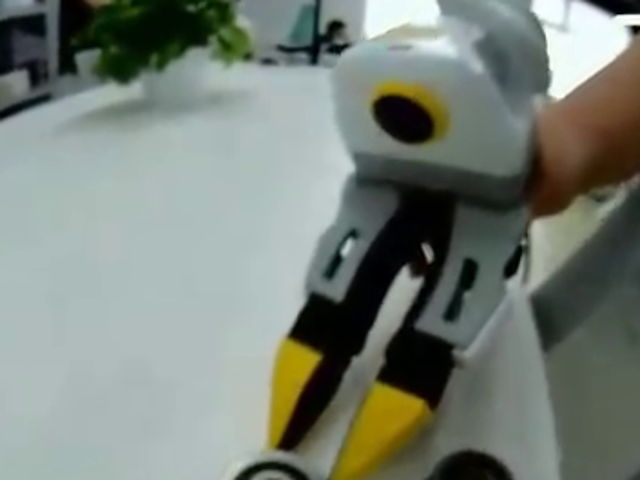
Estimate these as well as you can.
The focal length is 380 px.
[INFO] the point at [405, 42] or the point at [156, 379] farther away: the point at [156, 379]
[INFO] the point at [472, 424] vs the point at [465, 160] nearer: the point at [465, 160]
[INFO] sensor-to-point at [517, 234] distance: 135 millimeters
[INFO] the point at [490, 236] distance to camera: 139 millimeters
